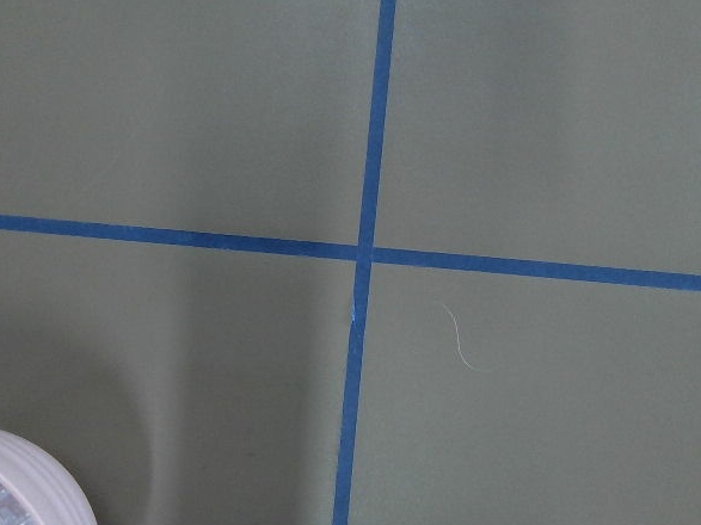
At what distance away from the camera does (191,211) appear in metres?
0.37

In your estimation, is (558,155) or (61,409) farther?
(61,409)

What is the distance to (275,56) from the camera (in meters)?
0.36

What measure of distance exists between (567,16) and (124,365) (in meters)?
0.37

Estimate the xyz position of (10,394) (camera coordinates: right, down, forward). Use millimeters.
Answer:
(-233, 90, 377)

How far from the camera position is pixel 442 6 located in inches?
14.00

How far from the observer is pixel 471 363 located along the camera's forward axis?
0.36 meters

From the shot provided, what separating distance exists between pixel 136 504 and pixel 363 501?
152 millimetres

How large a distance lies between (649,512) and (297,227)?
0.29 m

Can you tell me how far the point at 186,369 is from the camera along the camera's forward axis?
14.53 inches

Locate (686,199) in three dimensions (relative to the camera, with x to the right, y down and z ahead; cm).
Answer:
(21.2, -4.0, 34.8)

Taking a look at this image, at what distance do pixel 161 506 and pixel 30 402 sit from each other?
114 millimetres

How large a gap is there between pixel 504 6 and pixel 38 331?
1.237 feet

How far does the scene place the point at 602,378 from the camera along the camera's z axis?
1.158 feet

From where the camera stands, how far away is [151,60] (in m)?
0.37

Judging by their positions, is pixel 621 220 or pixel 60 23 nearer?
pixel 621 220

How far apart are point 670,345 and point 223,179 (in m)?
0.31

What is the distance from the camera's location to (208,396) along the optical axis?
0.37 metres

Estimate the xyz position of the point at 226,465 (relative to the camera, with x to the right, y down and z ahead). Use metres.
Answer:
(-0.082, 0.135, 0.368)

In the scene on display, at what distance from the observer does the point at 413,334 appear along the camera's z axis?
0.36 metres
